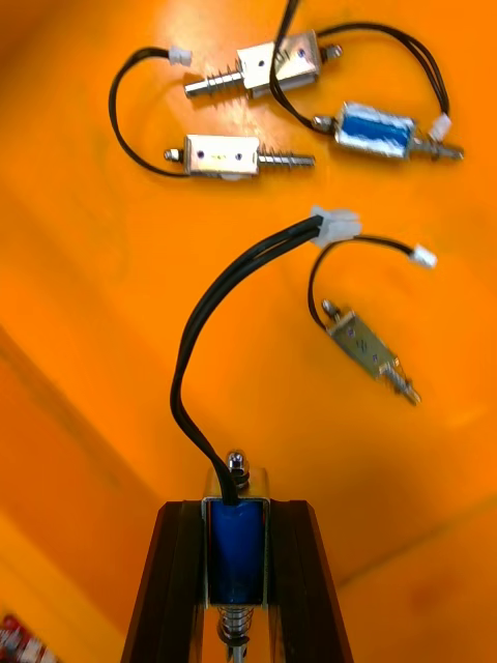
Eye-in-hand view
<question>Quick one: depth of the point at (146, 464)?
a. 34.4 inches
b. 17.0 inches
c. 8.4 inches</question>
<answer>c.</answer>
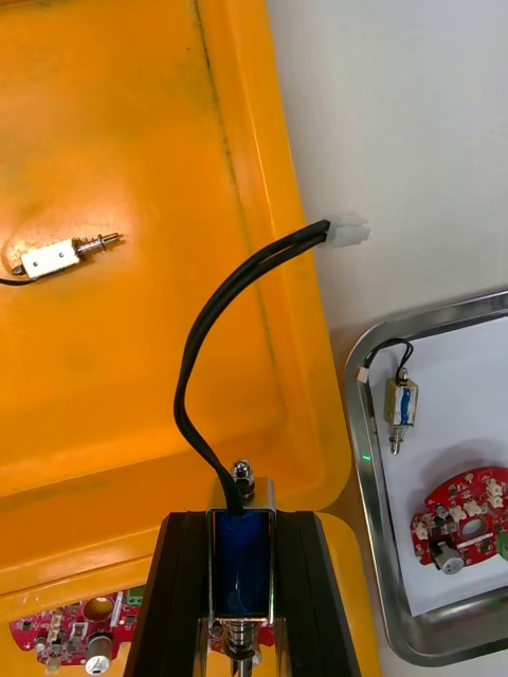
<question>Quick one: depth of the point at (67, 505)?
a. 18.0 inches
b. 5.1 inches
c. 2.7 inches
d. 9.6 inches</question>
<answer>d.</answer>
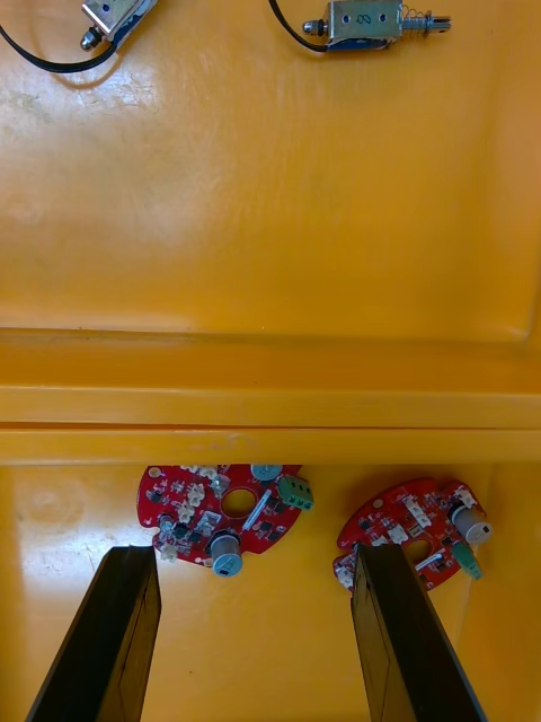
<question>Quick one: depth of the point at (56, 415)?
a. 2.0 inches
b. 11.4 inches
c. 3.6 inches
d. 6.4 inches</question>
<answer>d.</answer>
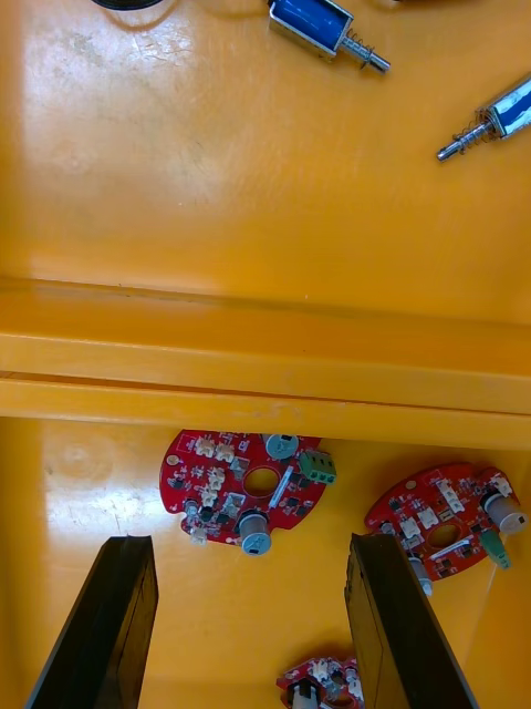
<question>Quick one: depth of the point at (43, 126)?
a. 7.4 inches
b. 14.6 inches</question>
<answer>a.</answer>
